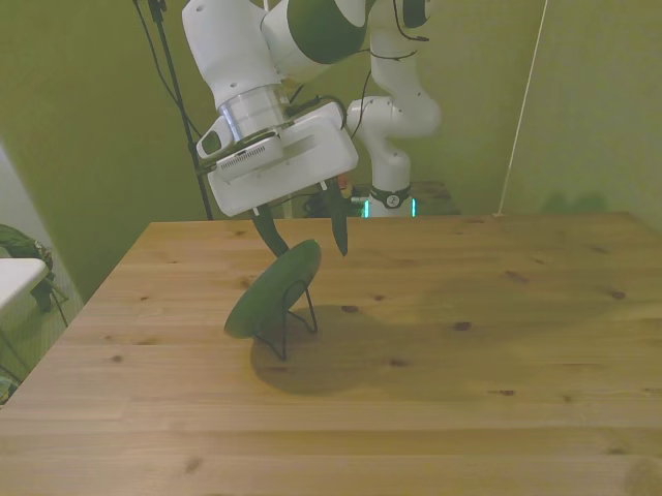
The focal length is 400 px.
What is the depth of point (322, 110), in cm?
46.6
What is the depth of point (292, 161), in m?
0.485
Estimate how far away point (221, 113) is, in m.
0.472
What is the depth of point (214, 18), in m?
0.437
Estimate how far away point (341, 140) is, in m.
0.460
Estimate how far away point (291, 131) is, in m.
0.473
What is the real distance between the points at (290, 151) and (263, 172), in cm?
4.6
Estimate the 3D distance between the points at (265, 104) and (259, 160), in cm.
7.1
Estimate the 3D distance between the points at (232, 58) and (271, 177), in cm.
13.9
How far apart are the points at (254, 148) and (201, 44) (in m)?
0.125
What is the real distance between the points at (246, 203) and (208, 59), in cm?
17.3
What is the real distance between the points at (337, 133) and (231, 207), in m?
0.179
